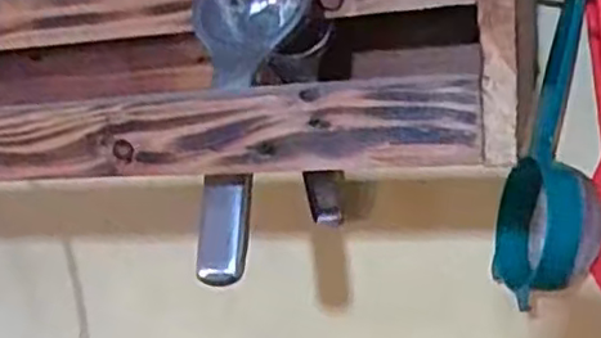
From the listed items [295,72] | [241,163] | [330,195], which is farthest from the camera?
[330,195]

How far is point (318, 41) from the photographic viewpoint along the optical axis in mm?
470

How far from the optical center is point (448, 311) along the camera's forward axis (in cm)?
56.6

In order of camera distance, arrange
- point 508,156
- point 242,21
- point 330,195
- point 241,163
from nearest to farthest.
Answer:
point 508,156 < point 241,163 < point 242,21 < point 330,195

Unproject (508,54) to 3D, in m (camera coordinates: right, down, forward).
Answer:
(0.077, -0.043, 0.295)

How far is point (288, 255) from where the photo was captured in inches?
23.03

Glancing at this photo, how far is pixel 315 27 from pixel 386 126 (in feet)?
0.532

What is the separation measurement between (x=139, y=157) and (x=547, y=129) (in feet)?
0.788

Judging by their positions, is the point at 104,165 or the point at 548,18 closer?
the point at 104,165

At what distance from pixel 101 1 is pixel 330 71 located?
0.150m

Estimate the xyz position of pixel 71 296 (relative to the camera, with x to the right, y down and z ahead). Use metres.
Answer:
(-0.196, 0.109, 0.665)

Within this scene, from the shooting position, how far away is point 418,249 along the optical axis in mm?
568

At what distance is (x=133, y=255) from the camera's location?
0.616 meters

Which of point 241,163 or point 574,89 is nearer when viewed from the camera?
point 241,163

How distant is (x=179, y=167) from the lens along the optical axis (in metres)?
0.352

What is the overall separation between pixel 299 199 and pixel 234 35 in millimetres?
171

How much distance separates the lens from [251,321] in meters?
0.611

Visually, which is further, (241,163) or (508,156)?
(241,163)

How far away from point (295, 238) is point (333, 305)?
59mm

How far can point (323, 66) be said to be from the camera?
50.0cm

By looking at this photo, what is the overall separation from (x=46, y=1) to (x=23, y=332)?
347 millimetres

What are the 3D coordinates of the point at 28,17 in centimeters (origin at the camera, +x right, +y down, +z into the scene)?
(-17.4, -9.7, 50.2)

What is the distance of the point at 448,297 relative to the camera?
0.566 meters
